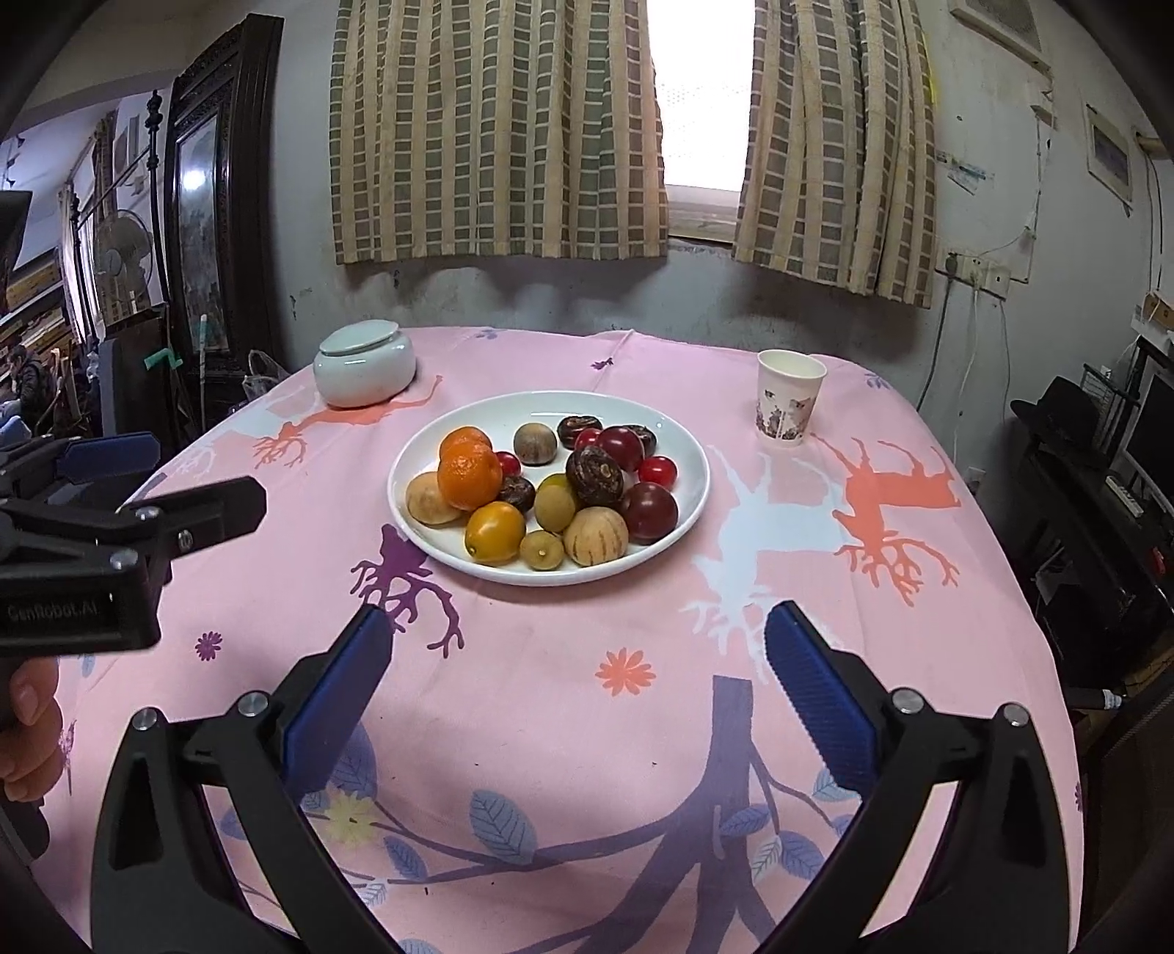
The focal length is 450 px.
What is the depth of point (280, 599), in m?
0.268
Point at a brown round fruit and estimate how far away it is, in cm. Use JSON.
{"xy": [596, 534], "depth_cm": 27.9}
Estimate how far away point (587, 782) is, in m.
0.185
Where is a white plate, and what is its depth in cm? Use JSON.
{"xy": [499, 415], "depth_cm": 44.3}
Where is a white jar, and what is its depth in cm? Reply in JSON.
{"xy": [365, 362], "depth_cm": 48.2}
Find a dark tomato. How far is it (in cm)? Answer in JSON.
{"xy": [621, 442], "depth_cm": 36.5}
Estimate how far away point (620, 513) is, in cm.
30.3
